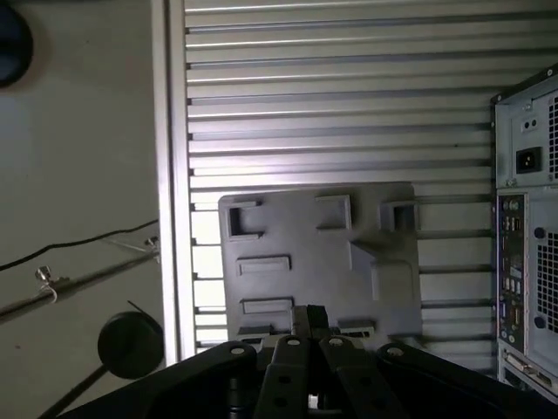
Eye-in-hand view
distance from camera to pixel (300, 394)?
Somewhere near 3.4 inches.

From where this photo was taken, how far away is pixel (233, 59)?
It's roughly 15.2 inches from the lens.

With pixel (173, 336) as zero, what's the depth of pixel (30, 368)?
My estimate is 33.3 inches.

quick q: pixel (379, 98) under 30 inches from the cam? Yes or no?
Yes.

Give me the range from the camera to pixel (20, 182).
I'd say 47.6 inches.

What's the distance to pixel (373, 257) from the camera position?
The camera is 10.9 inches from pixel (373, 257).

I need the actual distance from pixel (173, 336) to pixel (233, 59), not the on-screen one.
Straight line: 12.7 inches.

